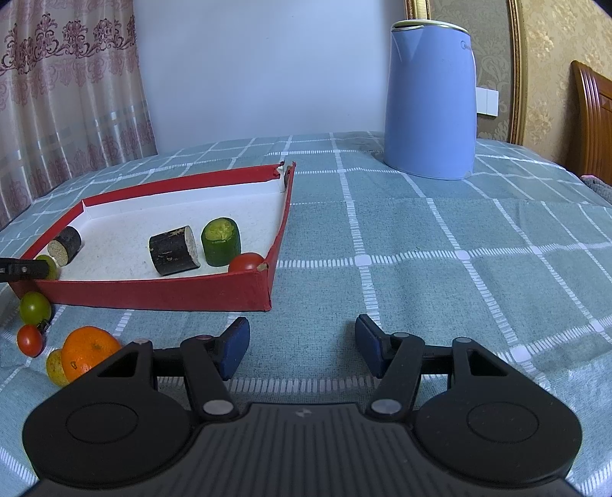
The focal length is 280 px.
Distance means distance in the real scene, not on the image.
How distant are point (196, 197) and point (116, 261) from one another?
0.422 feet

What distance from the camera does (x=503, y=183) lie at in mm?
339

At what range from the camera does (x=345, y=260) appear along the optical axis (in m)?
0.221

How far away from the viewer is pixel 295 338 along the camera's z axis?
0.540 ft

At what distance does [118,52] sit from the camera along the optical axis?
34.88 inches

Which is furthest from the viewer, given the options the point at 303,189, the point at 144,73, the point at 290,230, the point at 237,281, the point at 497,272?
the point at 144,73

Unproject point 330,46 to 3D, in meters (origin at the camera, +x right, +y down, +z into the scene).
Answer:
(0.100, -0.739, 0.811)

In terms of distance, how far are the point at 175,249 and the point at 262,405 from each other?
0.579 ft

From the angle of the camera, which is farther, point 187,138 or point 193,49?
point 187,138

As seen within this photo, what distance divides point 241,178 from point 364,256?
7.04 inches

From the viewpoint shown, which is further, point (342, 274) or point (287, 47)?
point (287, 47)

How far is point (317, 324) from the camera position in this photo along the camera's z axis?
17.2 centimetres

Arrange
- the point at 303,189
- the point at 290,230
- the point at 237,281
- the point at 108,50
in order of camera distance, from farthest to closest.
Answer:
the point at 108,50
the point at 303,189
the point at 290,230
the point at 237,281

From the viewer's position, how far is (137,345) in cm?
8.0

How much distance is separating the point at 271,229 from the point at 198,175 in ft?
0.439

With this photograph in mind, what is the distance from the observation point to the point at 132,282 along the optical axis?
168 mm

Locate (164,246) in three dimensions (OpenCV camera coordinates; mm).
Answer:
(-107, -7, 204)

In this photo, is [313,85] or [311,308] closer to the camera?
[311,308]

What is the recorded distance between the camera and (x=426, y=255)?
0.217 m

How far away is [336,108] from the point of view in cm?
95.0

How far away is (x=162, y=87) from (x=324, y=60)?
76.1 centimetres

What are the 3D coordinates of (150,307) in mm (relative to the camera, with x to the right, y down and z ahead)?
(-110, 38, 185)

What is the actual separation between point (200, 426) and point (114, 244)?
0.962 feet
